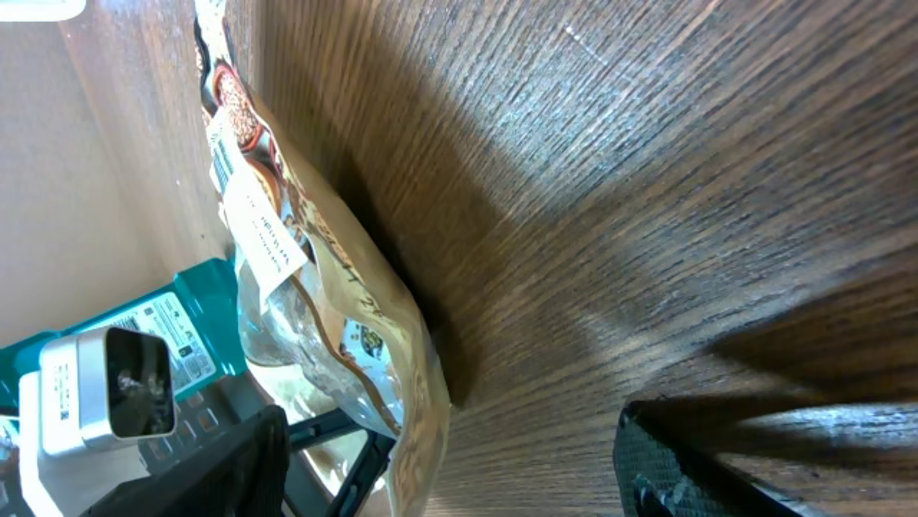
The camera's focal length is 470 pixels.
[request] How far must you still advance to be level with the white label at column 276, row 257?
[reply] About 4.3 centimetres.
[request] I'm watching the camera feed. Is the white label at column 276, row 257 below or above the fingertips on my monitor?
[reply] The white label at column 276, row 257 appears above the fingertips in the image.
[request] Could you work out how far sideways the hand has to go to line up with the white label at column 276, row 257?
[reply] Something like 4.9 centimetres left.
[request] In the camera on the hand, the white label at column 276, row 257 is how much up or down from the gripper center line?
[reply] That's 1.8 centimetres up, gripper frame.
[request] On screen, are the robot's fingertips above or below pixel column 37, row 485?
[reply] The robot's fingertips appear above pixel column 37, row 485 in the photo.
